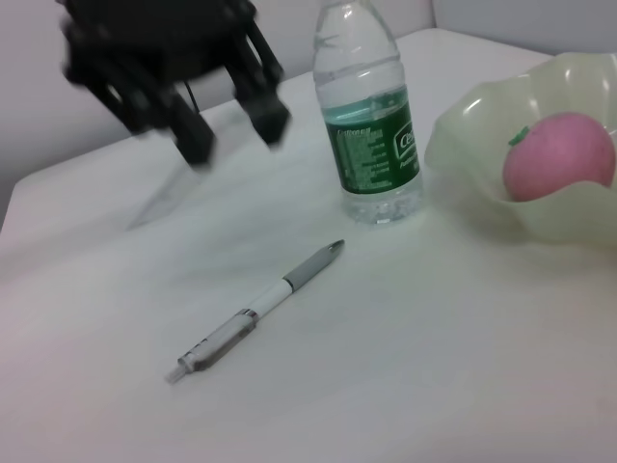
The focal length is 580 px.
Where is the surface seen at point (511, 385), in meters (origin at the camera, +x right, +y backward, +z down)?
(0.093, -0.280, 0.072)

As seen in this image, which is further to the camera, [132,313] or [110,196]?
[110,196]

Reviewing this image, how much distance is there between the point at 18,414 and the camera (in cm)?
35.5

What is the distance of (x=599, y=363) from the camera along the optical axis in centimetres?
27.8

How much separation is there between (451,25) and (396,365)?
61.8 cm

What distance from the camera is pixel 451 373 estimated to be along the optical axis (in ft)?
0.968

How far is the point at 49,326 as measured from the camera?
42.9 centimetres

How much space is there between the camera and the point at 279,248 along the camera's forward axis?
44.0 cm

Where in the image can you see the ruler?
(158, 197)

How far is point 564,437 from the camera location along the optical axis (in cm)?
25.0

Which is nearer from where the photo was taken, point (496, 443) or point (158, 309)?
point (496, 443)

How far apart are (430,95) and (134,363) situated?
1.363 feet

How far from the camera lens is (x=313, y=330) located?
0.350 m

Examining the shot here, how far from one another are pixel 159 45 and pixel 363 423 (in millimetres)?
205

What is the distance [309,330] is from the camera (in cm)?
35.1

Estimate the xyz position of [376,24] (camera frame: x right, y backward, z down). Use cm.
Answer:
(3.9, -37.1, -13.2)

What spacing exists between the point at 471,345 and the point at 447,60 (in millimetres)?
484

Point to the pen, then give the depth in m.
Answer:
(261,314), 0.369 m

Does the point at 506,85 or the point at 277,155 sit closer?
the point at 506,85
